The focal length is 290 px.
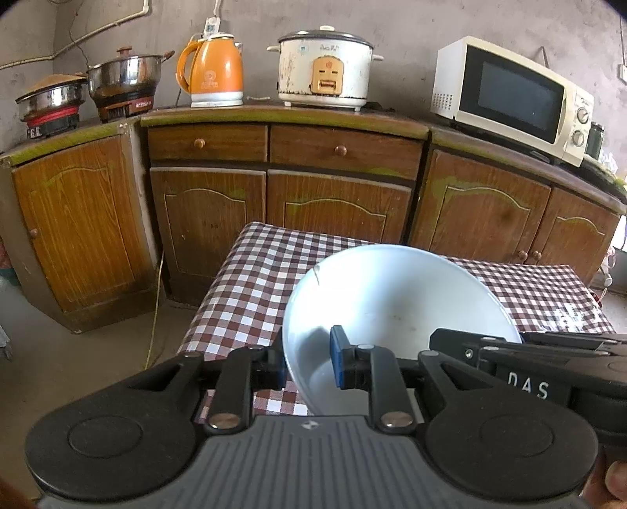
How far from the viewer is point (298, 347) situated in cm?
13.0

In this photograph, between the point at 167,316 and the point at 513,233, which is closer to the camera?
the point at 513,233

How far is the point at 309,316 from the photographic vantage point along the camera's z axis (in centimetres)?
14.5

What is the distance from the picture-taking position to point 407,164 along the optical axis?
639 millimetres

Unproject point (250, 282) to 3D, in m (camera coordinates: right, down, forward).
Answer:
(-0.100, 0.029, 0.464)

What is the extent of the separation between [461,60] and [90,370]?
4.662ft

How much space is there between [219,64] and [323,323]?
2.722 feet

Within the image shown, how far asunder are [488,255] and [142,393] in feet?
2.759

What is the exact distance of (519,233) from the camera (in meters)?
0.651

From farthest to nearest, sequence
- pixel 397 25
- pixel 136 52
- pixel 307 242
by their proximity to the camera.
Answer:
pixel 136 52
pixel 397 25
pixel 307 242

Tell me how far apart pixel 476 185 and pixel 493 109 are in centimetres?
22.2

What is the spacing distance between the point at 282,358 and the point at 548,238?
2.901ft

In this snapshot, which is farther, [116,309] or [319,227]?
[116,309]

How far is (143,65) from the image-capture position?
0.674 m

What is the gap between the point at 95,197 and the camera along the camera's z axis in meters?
0.655

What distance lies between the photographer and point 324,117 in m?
0.605

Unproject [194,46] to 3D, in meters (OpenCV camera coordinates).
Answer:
(-0.356, -0.661, 0.639)

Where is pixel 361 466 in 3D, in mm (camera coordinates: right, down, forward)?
(9, 39, 46)

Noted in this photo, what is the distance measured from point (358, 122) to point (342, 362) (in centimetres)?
62.1

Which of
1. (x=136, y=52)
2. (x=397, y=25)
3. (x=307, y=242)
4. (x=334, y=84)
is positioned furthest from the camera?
(x=136, y=52)

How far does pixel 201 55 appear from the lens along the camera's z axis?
2.104 ft

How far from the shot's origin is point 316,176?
0.690 metres

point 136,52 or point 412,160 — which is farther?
point 136,52
